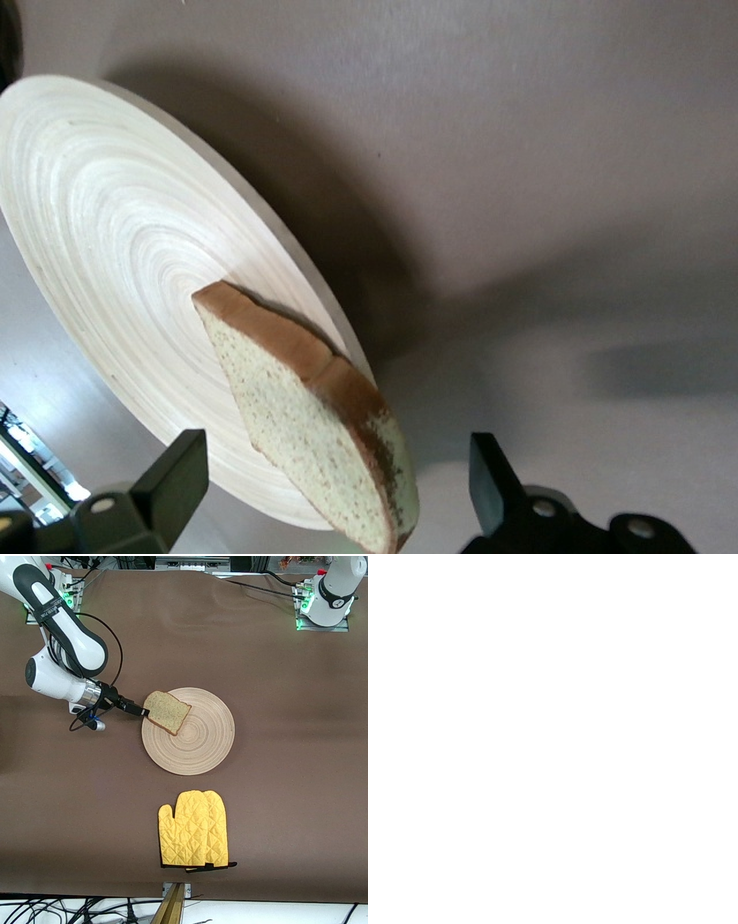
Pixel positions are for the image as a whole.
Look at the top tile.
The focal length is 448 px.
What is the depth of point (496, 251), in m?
0.166
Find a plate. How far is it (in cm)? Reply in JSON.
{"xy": [104, 254], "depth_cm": 29.1}
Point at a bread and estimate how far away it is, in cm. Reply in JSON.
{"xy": [311, 433], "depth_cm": 18.6}
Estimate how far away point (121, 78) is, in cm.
22.7
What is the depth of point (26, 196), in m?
0.272
